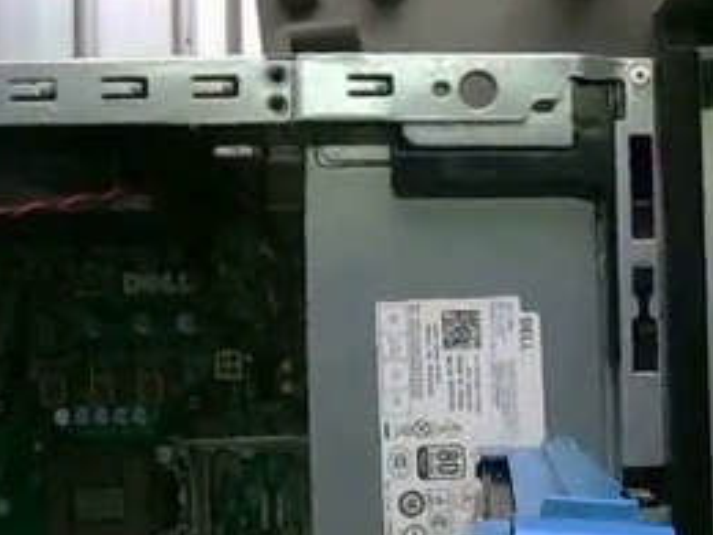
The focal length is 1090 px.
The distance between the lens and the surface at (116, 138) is 28.3 cm.
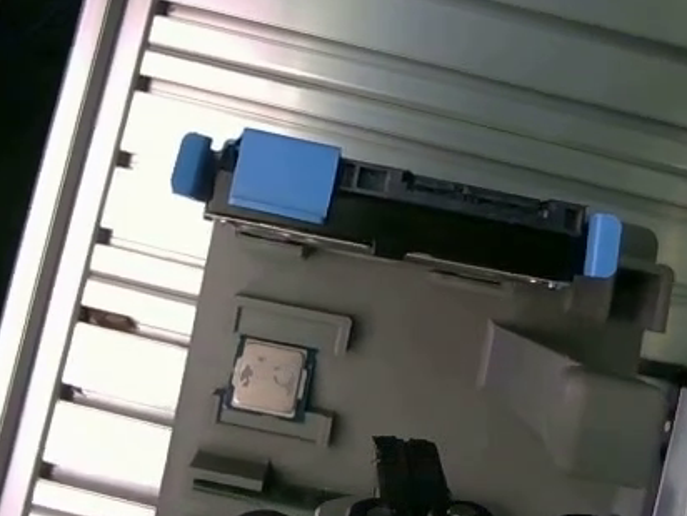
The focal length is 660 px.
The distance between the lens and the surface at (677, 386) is 32.9 cm.
